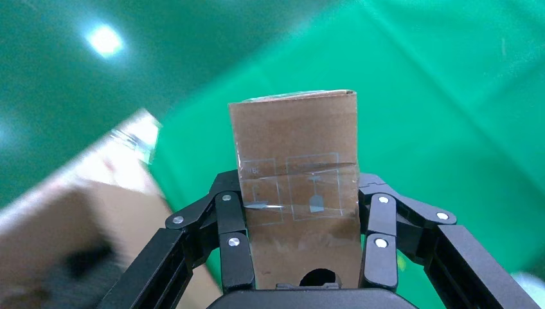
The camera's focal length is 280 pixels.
range to point column 238, row 280 (m) = 0.076
